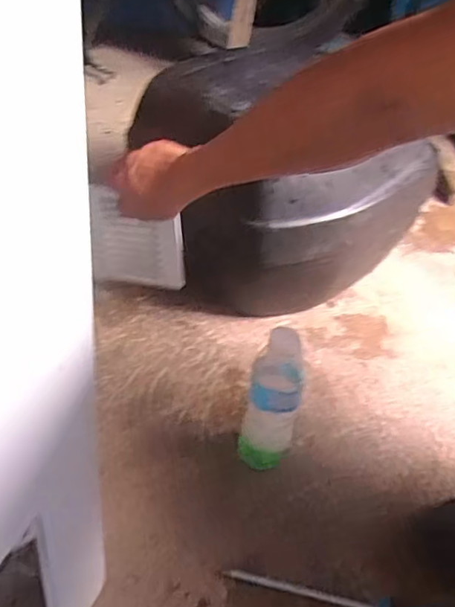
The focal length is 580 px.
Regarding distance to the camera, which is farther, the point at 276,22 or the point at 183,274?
the point at 276,22

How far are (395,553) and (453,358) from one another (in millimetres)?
319

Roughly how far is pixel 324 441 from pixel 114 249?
366 mm

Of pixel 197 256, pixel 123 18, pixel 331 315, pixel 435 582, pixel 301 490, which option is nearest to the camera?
pixel 435 582

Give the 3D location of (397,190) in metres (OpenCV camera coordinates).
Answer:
(0.225, -0.152, 0.783)

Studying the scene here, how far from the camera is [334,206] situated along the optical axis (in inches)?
28.38

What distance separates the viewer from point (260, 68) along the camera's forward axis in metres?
0.81

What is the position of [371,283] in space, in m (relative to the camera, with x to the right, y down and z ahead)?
(0.225, -0.034, 0.939)

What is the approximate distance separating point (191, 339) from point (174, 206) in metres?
0.25

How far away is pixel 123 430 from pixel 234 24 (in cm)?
118.3

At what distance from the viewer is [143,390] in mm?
740

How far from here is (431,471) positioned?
0.70 metres

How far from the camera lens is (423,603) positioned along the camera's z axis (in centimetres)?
58.1

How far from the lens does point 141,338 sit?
31.84 inches

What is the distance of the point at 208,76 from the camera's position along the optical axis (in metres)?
0.80

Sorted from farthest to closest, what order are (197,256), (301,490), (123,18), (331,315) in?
(123,18)
(331,315)
(197,256)
(301,490)

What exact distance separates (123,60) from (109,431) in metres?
1.19

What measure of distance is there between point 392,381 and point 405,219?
0.770ft

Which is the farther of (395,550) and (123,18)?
(123,18)

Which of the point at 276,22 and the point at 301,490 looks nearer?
the point at 301,490

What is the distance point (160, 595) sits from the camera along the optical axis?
0.57 meters

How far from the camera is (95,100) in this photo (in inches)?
56.04

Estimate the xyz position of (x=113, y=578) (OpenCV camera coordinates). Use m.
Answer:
(-0.110, 0.259, 0.572)
